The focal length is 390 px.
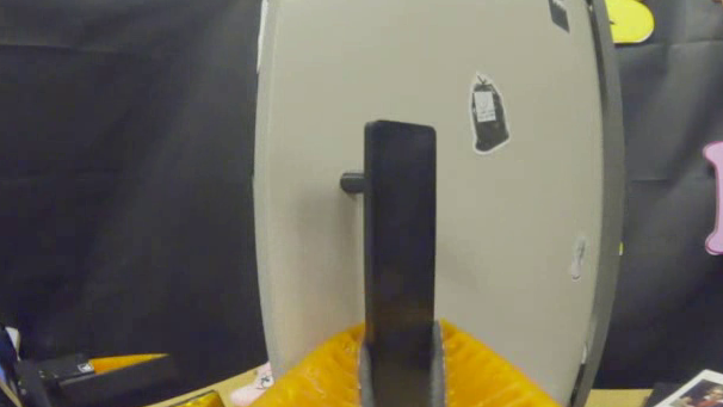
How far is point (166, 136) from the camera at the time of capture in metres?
1.008

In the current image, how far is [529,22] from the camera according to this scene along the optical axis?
22.6 centimetres

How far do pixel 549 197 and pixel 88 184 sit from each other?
1.170m

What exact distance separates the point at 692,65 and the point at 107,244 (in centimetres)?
153.1

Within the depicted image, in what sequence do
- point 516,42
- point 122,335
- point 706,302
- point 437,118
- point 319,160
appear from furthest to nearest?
point 122,335
point 706,302
point 516,42
point 437,118
point 319,160

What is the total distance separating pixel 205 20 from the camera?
3.471 feet

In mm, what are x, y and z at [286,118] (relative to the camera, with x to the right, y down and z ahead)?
(-27, -33, 130)

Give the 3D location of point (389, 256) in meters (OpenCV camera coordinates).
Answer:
(0.009, 0.020, 0.128)

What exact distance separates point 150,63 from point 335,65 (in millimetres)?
1150

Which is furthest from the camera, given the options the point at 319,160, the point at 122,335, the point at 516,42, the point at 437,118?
the point at 122,335

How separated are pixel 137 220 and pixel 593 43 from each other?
44.34 inches

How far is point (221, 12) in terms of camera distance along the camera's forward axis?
3.571ft

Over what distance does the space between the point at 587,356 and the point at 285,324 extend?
373 mm

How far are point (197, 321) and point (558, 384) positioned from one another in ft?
3.316

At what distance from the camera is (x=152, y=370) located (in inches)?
36.52

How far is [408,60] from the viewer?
160 mm

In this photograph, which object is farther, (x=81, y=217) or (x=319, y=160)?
(x=81, y=217)

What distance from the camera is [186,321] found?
39.70 inches

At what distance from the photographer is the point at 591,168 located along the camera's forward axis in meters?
0.309

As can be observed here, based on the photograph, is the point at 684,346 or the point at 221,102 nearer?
the point at 684,346

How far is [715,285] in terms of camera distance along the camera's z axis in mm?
504

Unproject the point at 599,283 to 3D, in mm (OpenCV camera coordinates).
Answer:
(243, 99, 337)

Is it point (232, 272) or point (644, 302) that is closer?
point (644, 302)
